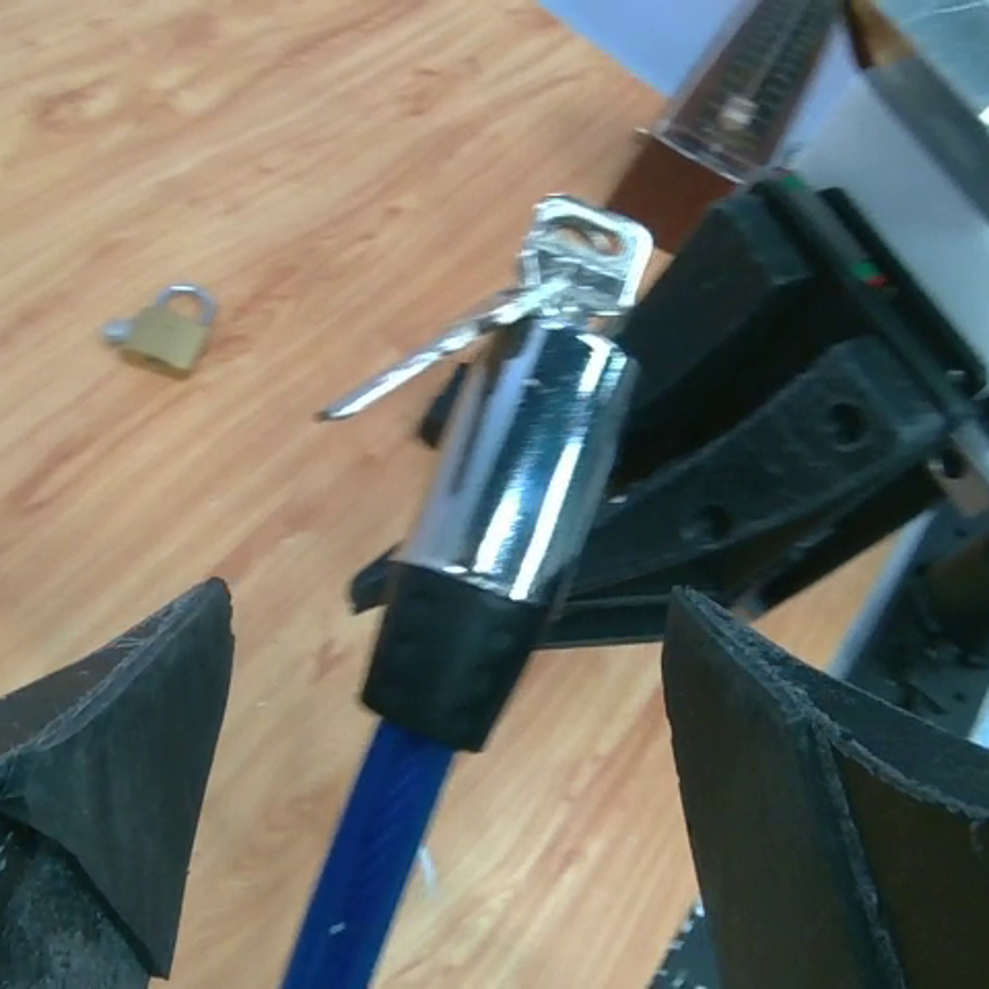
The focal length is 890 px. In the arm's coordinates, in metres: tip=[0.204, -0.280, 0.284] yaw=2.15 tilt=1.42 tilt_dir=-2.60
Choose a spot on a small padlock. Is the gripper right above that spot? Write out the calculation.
Small padlock: at (163, 338)
Going straight down, the gripper lands at: (446, 607)
Error right in the picture ≈ -0.101 m
Error up in the picture ≈ 0.247 m
Picture right, in the arm's axes = (cos(yaw), sin(yaw)) = (cos(2.15), sin(2.15)) = (-0.547, 0.837)
Picture up, in the arm's axes = (-sin(yaw), cos(yaw)) = (-0.837, -0.547)
Move = error right × picture right + error up × picture up = -0.101 × (-0.547, 0.837) + 0.247 × (-0.837, -0.547) = (-0.151, -0.220) m
Goal = tip + move = (0.204, -0.280) + (-0.151, -0.220) = (0.053, -0.500) m
Length of the move = √((-0.151)² + (-0.220)²) = 0.267 m
Lined up (within 0.02 m)? 0.267 ≥ 0.02, so no
